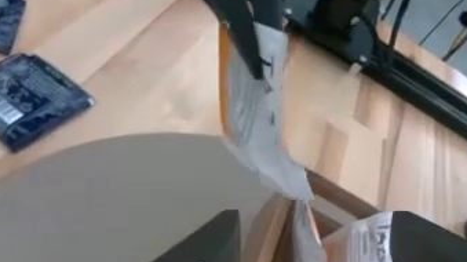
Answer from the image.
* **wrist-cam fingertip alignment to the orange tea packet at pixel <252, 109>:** left 0.020 m and up 0.013 m
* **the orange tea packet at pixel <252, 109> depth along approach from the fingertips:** 0.065 m
